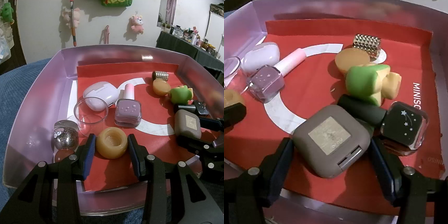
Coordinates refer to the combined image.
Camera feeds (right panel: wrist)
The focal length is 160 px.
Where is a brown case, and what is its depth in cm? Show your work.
Location: (331, 142)
Edges: (306, 161), (355, 119)
Apparent size = √((355 − 306)² + (161 − 119)²) = 65 px
Actual size ≈ 4.7 cm
Depth = focal length × actual size / apparent size = 160 × 4.7 / 65 = 11.6 cm
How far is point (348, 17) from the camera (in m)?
0.196
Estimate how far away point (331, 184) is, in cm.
10.8
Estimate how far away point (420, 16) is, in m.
0.156
